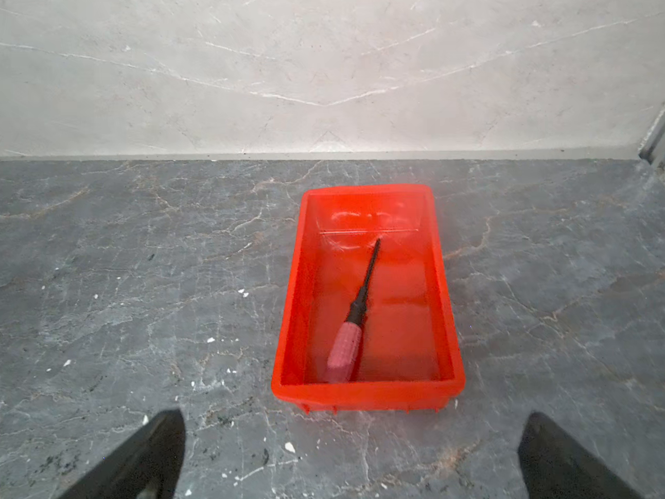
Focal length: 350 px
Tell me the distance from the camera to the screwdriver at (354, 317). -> 31.4cm
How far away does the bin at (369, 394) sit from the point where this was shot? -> 23.6cm
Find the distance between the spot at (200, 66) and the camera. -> 45.2cm
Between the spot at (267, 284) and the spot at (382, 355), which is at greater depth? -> the spot at (267, 284)
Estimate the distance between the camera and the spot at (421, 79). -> 41.6cm
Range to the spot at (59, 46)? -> 46.7cm
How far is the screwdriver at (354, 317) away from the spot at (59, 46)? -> 51.1cm
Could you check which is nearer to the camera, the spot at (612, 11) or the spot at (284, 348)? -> the spot at (284, 348)
